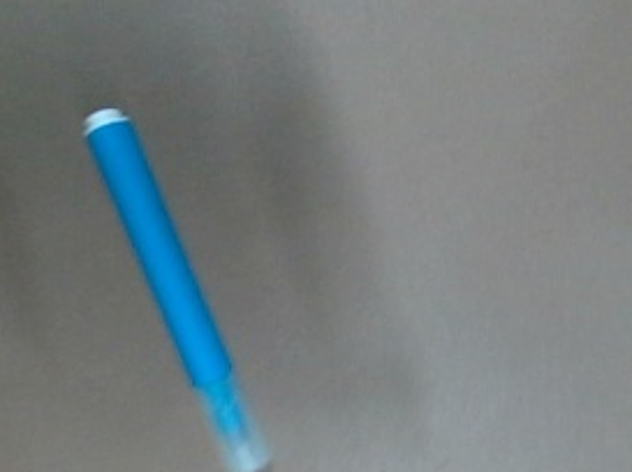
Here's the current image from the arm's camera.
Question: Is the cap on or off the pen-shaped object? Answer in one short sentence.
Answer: The clear cap is on.

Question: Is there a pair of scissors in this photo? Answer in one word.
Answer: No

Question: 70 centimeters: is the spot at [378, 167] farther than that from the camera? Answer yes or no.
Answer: No.

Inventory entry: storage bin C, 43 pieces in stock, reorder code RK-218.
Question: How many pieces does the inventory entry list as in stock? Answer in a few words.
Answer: 43 pieces

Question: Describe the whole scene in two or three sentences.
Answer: A blue marker with a white end and a clear cap lies at an angle on a plain grey surface. It is on the left side of the view, and its capped end is near the bottom edge. Soft shadows fall across the surface, and the rest of it is empty.

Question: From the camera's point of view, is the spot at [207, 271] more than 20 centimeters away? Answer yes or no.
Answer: Yes.

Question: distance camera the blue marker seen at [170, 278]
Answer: 30.5 centimeters.

